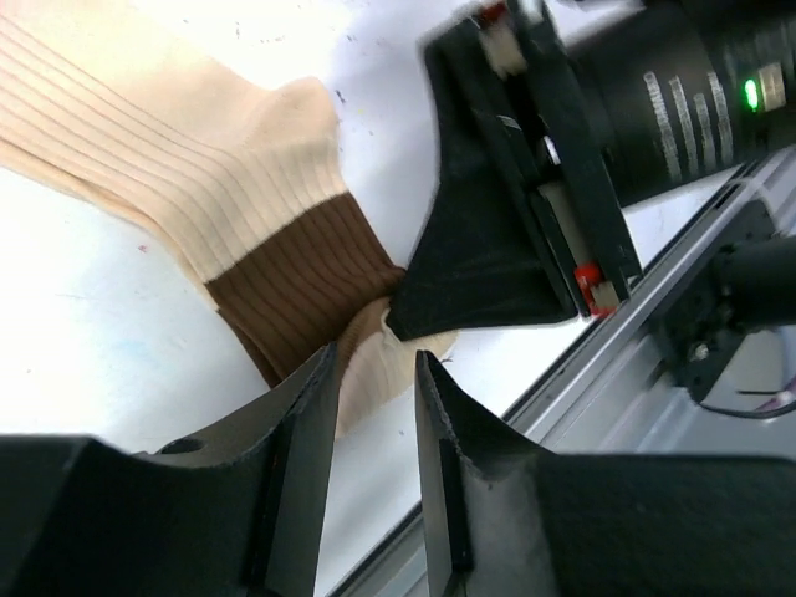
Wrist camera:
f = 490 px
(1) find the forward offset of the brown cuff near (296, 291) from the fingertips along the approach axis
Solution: 5.1 centimetres
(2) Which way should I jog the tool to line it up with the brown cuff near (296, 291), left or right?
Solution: Left
